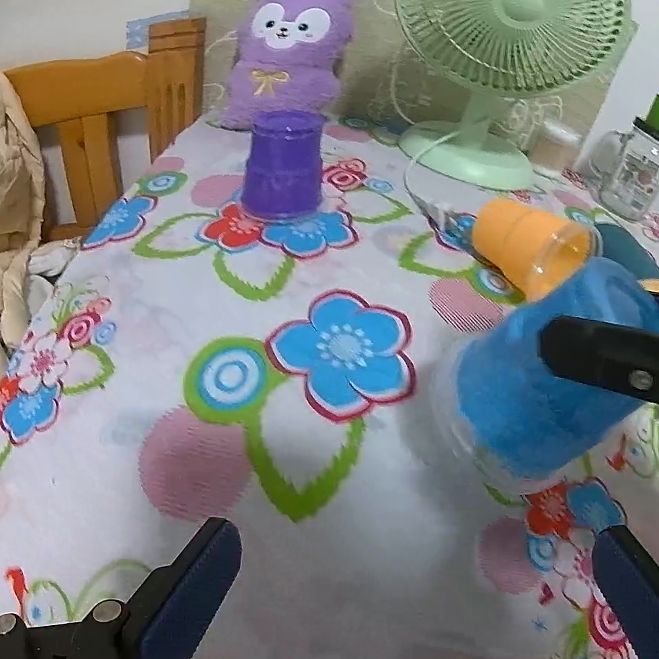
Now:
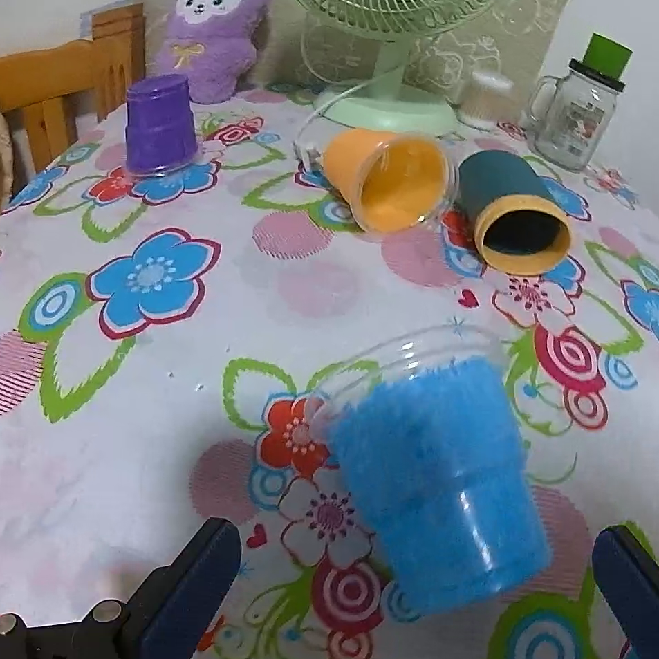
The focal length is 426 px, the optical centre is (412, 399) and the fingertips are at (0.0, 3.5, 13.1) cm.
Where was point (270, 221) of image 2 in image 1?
[439, 290]
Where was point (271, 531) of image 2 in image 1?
[554, 587]
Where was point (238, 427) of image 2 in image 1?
[505, 506]
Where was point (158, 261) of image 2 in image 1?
[345, 329]
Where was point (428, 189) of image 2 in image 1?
[568, 263]
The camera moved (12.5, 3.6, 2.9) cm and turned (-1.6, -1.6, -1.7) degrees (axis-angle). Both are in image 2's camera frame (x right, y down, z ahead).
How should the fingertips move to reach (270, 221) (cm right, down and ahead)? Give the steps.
Same point in image 1: (439, 290)
Lens distortion: too large to triangulate
Depth by eye ~ 25.8 cm
Right of the camera ~ -9.6 cm
Down from the camera ~ -12.0 cm
Offset = (right, down, depth) - fingertips = (-9.6, -12.0, 25.8) - (0.0, 3.5, 13.1) = (-9.6, -15.5, 12.7) cm
If I closed now, would that point be between the fingertips? no
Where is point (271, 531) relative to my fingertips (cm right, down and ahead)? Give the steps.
Same point in image 1: (554, 587)
Lens distortion: too large to triangulate
Depth by eye ~ 15.4 cm
Right of the camera ~ -5.5 cm
Down from the camera ~ 5.1 cm
Offset = (right, down, depth) - fingertips = (-5.5, 5.1, 15.4) - (0.0, 3.5, 13.1) = (-5.5, 1.6, 2.3) cm
If I closed now, would that point be between the fingertips? no
